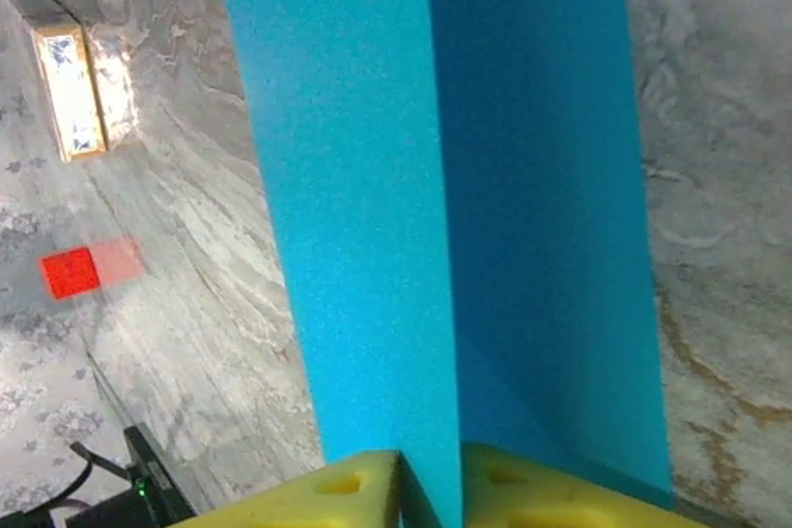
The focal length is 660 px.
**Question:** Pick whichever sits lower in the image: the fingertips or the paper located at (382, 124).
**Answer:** the fingertips

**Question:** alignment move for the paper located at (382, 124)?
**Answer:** left 0.2 inches, up 2.0 inches

